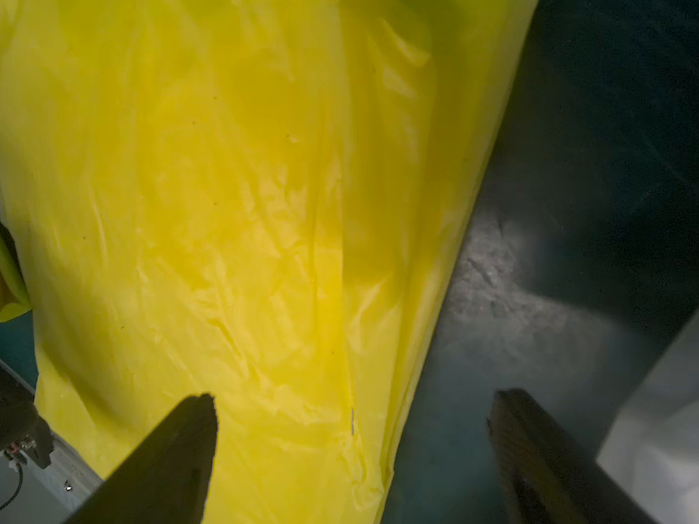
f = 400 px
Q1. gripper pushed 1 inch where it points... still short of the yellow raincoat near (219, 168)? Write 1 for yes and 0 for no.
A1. 1

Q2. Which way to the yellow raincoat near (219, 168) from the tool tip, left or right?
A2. Left.

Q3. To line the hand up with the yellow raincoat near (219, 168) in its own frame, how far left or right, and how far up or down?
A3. Left 41 mm, up 41 mm.

